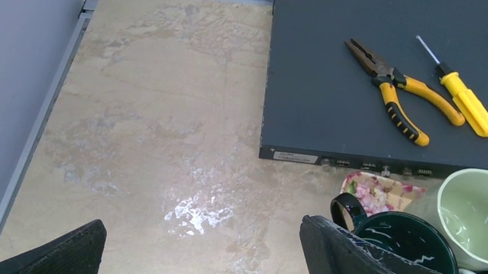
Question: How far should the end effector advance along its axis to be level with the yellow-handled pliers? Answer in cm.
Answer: Approximately 25 centimetres.

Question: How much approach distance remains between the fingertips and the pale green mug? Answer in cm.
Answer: Approximately 11 centimetres.

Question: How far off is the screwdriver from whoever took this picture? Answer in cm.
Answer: Approximately 36 centimetres.

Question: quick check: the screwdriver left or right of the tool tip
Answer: Right.

